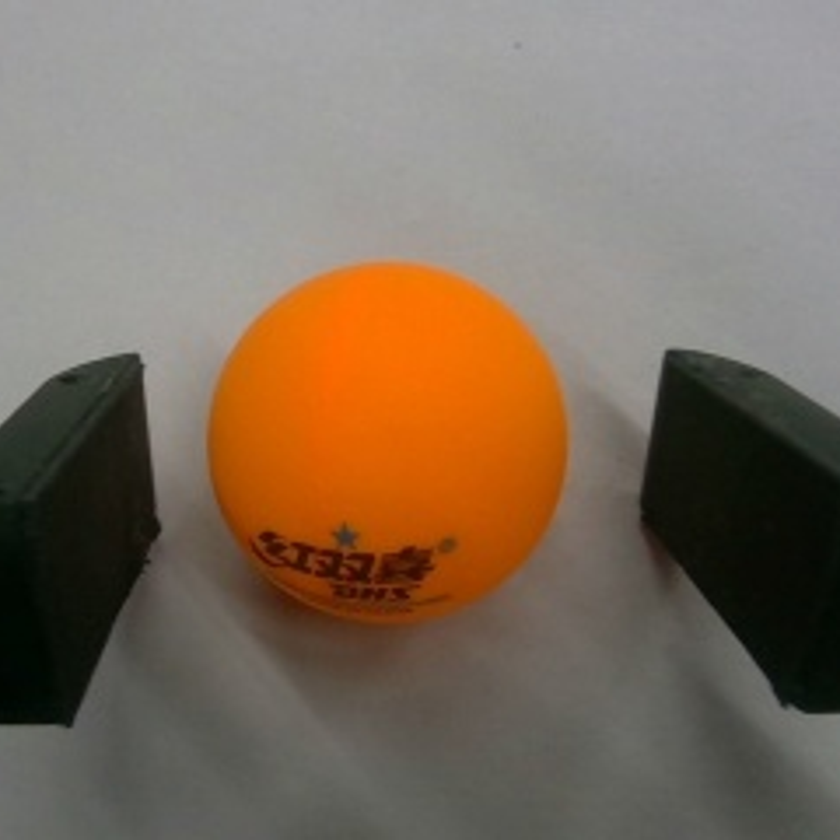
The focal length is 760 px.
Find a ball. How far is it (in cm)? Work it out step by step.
Position in the image: (390, 421)
Opposite edges: (208, 442), (565, 442)
Span in the image = 565 − 208 = 357 px
Physical span ≈ 3.7 cm
Depth = focal length × physical span ÷ span in the image = 760 × 3.7 ÷ 357 = 7.9 cm
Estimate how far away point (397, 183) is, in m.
0.124
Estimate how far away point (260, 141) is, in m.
0.129
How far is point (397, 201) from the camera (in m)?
0.123
